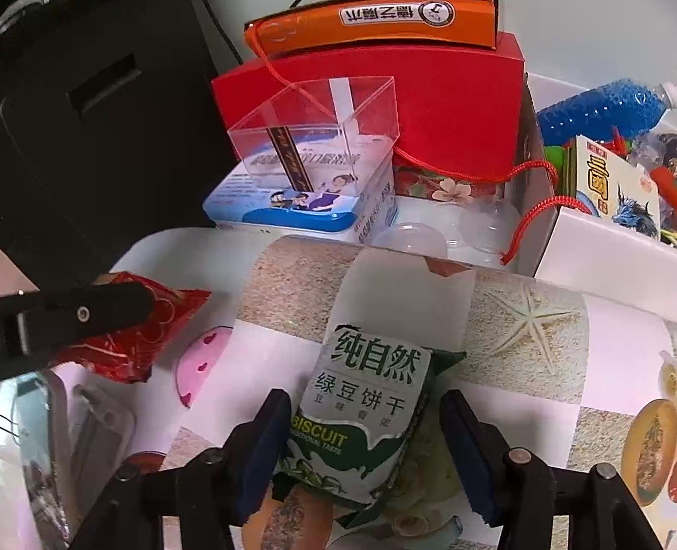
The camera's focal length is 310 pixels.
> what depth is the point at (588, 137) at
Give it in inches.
Around 9.4 inches.
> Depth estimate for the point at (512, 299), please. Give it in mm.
Around 126 millimetres.
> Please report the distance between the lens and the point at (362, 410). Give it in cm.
Around 9.7 centimetres.
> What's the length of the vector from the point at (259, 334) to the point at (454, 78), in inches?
Around 8.8 inches.
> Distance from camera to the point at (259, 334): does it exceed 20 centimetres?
No.
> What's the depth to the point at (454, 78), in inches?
Around 7.6 inches.
